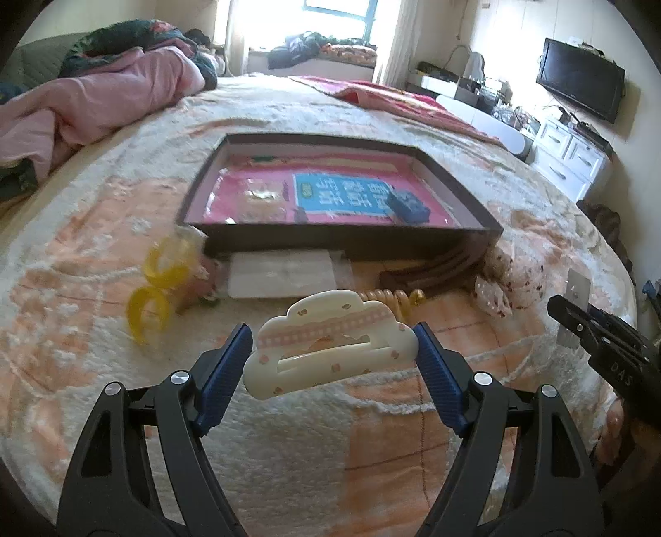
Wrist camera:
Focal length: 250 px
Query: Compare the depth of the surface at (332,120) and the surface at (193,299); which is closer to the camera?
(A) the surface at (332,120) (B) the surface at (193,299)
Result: B
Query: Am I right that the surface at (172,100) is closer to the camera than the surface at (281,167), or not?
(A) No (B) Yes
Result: A
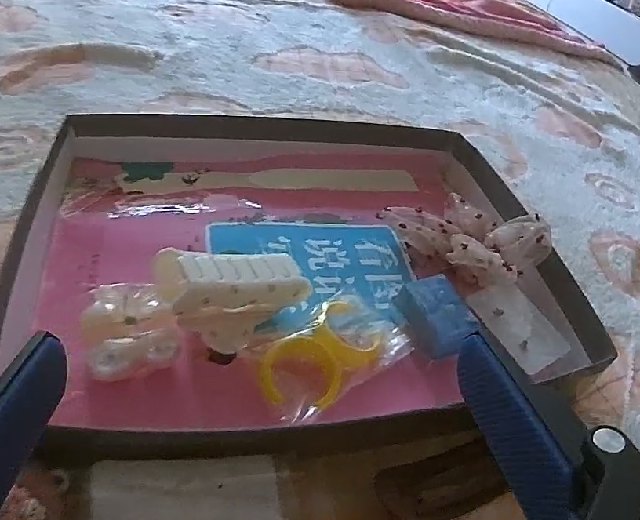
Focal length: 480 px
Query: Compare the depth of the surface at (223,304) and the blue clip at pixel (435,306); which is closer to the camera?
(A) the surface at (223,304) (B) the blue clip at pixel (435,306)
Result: A
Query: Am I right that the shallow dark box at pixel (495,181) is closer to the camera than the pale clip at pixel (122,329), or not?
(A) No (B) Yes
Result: A
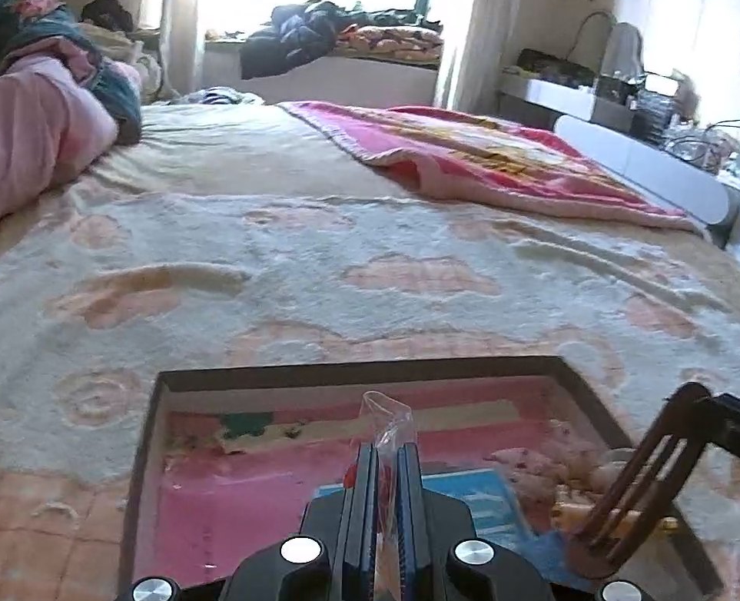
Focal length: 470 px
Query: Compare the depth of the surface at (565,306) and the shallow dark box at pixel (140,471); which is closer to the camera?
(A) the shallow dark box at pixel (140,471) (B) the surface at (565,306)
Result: A
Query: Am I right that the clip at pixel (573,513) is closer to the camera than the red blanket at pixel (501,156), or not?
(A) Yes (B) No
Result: A
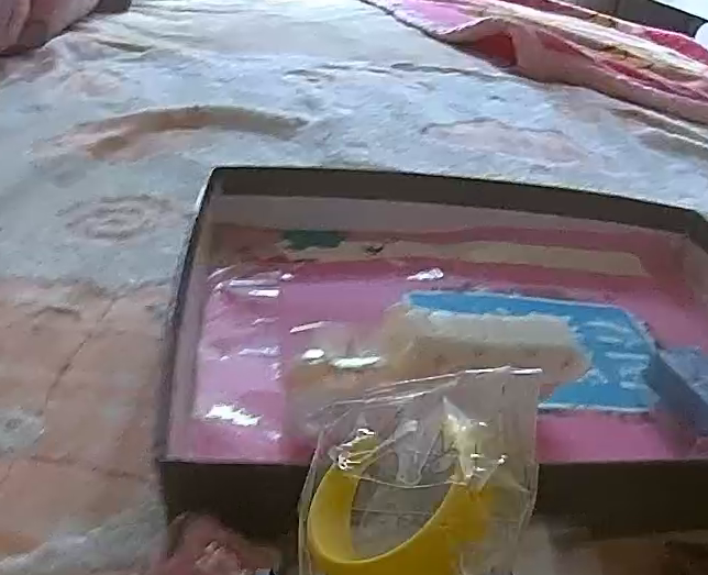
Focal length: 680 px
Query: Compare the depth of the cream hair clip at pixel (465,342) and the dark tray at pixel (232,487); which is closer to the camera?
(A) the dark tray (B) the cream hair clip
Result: A
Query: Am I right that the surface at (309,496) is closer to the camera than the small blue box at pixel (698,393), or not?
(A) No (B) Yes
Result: B
